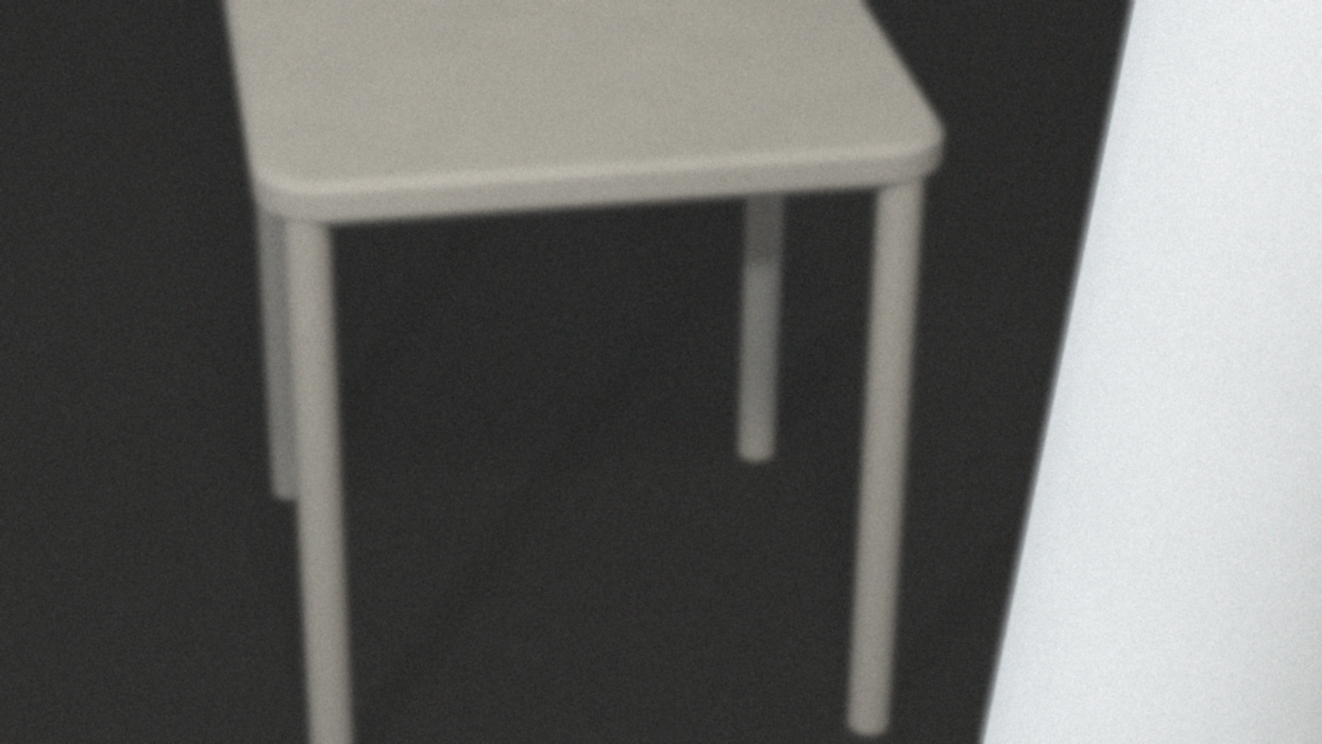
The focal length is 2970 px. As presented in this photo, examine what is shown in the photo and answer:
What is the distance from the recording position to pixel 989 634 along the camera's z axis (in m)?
2.211

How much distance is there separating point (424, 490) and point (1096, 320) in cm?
208.3

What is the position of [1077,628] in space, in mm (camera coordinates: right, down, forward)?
(45, 28, 322)

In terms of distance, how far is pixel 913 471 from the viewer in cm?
241.3

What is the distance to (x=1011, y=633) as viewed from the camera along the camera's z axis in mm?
344

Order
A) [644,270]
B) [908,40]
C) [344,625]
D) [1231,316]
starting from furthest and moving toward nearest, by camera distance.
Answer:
[908,40] → [644,270] → [344,625] → [1231,316]

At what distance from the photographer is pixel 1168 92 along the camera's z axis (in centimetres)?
29.0

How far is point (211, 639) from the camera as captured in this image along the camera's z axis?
2.189 metres

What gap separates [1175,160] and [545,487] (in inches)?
82.66

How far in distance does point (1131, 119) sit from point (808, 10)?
1.778 metres

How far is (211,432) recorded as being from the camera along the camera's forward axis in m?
2.449

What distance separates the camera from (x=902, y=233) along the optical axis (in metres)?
1.906

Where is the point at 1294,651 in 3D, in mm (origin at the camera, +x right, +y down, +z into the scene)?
(65, 29, 305)

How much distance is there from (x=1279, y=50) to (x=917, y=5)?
9.950 ft

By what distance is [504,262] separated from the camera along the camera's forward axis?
107.26 inches

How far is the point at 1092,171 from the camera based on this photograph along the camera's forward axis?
291.2cm

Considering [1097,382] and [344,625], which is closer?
[1097,382]

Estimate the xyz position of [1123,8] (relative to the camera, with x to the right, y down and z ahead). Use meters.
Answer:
(0.510, -0.401, 3.276)

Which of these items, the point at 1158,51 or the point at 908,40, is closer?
the point at 1158,51

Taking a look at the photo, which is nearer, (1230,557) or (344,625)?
(1230,557)

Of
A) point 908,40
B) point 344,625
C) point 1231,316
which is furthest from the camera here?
point 908,40

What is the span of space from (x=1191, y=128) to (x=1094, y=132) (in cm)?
274.0

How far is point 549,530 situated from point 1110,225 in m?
2.031
